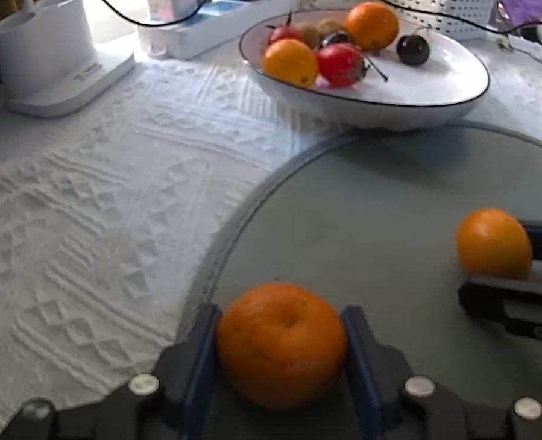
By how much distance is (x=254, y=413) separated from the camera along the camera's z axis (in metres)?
0.109

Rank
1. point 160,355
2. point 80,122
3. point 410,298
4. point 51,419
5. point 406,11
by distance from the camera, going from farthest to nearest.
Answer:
1. point 406,11
2. point 80,122
3. point 410,298
4. point 160,355
5. point 51,419

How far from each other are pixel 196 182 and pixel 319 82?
113 mm

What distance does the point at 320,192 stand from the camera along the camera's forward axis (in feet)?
0.579

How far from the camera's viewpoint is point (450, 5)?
0.292m

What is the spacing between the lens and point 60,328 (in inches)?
5.00

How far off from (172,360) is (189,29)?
267mm

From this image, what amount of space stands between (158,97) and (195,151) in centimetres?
7.2

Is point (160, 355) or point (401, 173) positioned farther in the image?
point (401, 173)

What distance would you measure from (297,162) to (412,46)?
15.6 centimetres

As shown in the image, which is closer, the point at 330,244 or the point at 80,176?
the point at 330,244

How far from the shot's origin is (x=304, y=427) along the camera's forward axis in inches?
4.16

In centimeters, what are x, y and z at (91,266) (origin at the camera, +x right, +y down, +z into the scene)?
(-7.9, 2.0, 14.8)

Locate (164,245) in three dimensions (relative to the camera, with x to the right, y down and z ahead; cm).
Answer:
(-4.7, 1.1, 15.7)

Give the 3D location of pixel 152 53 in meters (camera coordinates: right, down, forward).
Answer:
(-0.104, -0.145, 0.288)

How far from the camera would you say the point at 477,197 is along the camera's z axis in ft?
0.572

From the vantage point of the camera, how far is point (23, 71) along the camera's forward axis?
0.220 m

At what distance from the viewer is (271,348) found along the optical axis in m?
0.091

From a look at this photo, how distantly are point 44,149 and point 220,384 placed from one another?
0.606 feet

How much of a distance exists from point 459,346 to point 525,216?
9.4cm

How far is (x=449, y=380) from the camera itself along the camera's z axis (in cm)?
11.4

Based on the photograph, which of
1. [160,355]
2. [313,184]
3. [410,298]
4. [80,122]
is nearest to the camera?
[160,355]
